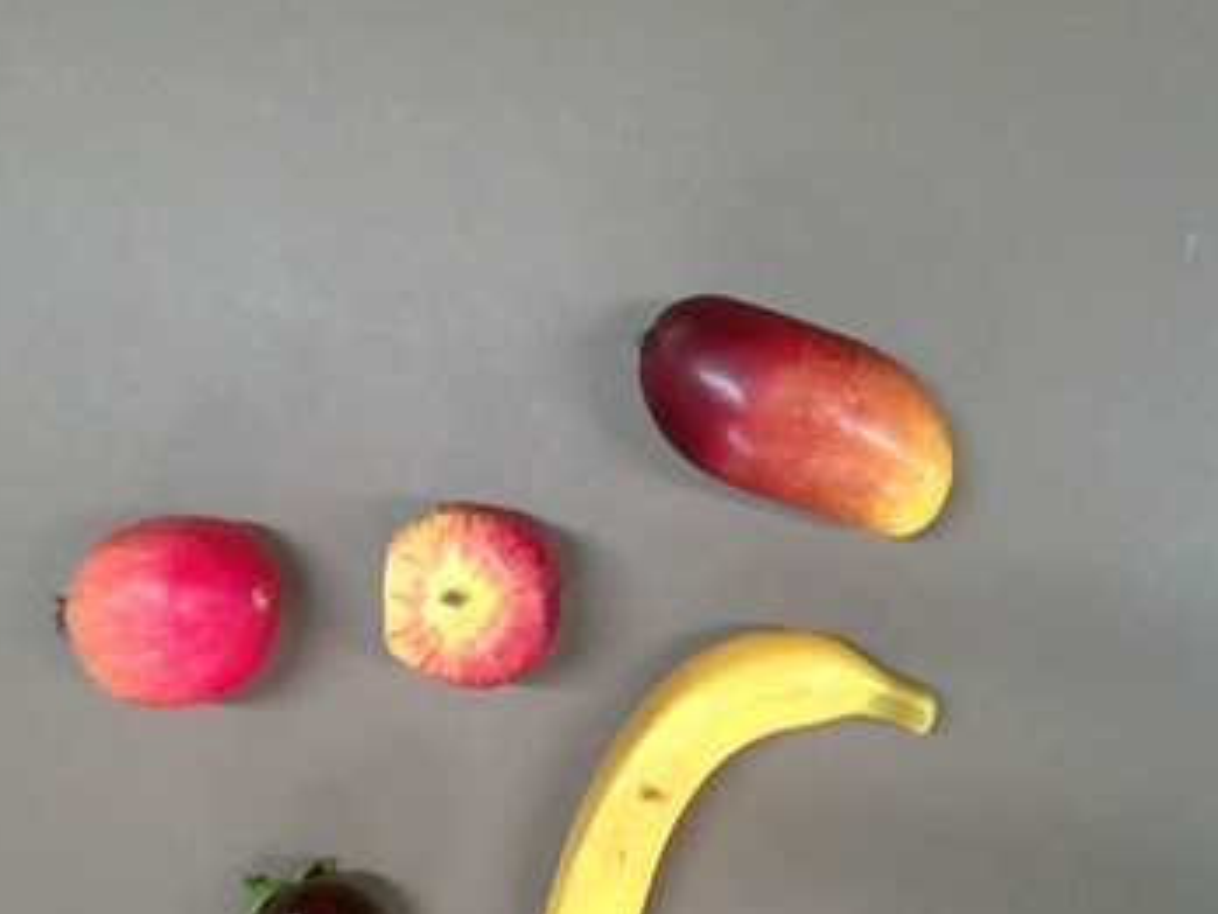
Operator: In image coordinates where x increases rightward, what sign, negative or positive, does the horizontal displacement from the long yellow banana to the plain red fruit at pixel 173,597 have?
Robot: negative
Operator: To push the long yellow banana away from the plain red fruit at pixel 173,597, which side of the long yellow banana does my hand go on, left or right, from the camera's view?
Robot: left
